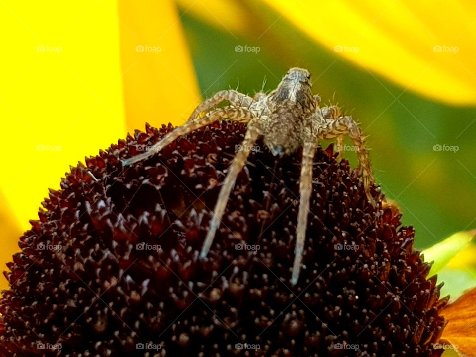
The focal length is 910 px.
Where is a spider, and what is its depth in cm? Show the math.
Position in the image: (279, 135)
Opposite edges: (125, 161), (365, 137)
Apparent span = √((365 - 125)² + (161 - 137)²) = 241 px
True span ≈ 1.2 cm
Depth = focal length · true span / apparent span = 910 · 1.2 / 241 = 4.5 cm
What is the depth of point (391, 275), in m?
0.04
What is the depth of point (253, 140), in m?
0.04
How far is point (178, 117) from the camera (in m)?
0.06
